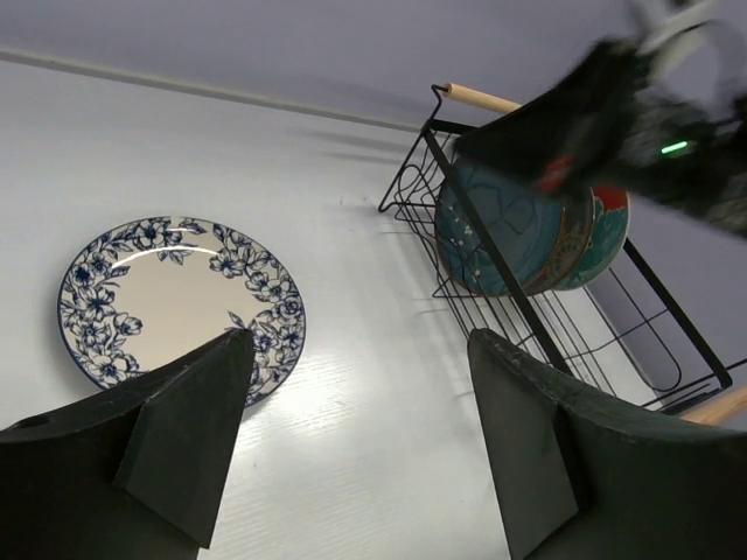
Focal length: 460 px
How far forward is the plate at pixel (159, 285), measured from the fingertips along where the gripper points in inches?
7.5 inches
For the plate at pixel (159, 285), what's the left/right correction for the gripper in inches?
7.8 inches to the left
